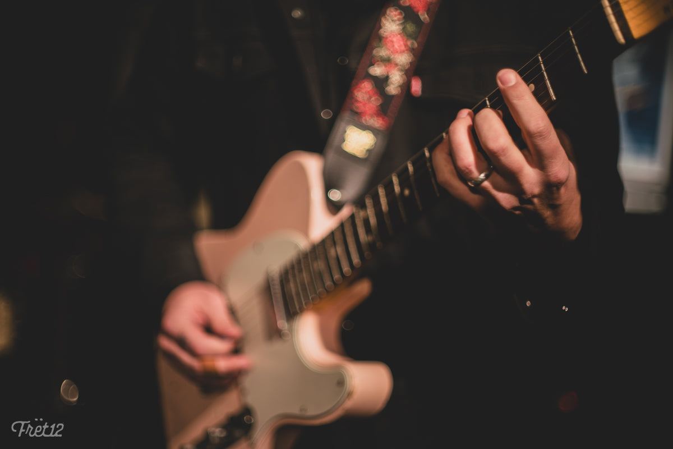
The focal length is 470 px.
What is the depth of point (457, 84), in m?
0.49
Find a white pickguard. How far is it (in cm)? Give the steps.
Position in the image: (277, 353)
Endpoints: (251, 246), (297, 418)
Apparent size = √((297 - 251)² + (418 - 246)²) = 178 px
Real size ≈ 19.0 cm
Depth = focal length × real size / apparent size = 470 × 19.0 / 178 = 50.2 cm
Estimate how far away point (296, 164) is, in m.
0.54
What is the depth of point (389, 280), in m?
0.51
